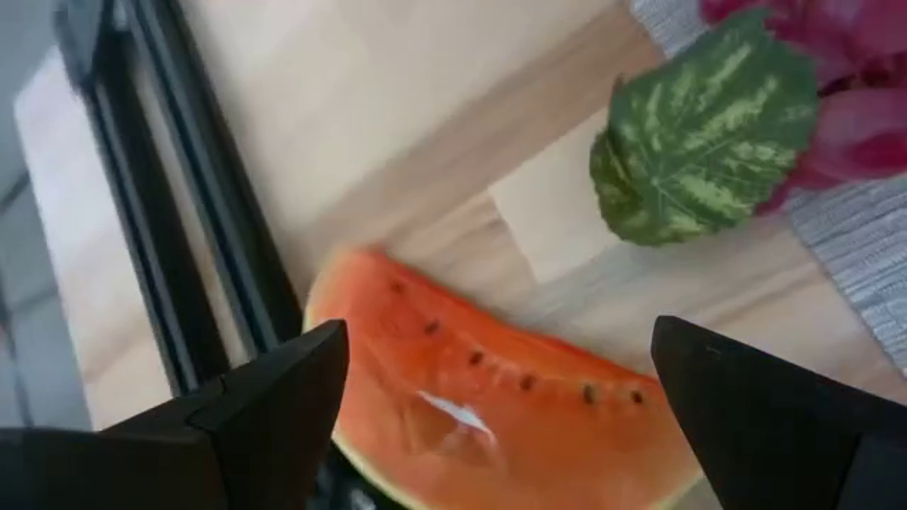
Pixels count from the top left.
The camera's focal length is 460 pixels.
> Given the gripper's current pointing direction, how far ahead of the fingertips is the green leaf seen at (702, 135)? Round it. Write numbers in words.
One centimetre
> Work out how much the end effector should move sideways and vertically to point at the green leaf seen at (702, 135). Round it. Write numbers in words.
Right four centimetres, up five centimetres
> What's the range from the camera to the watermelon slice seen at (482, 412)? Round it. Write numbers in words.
Fifteen centimetres
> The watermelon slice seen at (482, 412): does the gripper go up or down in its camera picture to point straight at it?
Down
